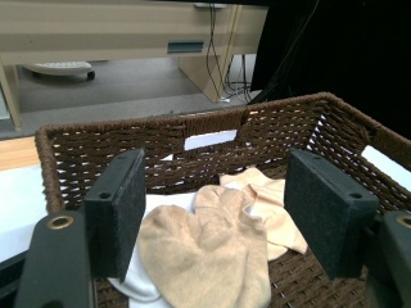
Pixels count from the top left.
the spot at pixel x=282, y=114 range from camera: 0.39 meters.
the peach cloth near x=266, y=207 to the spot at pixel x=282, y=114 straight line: 0.13 meters.
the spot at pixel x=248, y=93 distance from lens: 1.92 meters.
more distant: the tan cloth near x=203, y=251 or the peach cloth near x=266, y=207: The peach cloth.
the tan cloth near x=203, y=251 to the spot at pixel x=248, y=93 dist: 1.76 meters.
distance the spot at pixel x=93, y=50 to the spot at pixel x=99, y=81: 0.49 meters.
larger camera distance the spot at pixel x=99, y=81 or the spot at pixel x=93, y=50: The spot at pixel x=99, y=81.
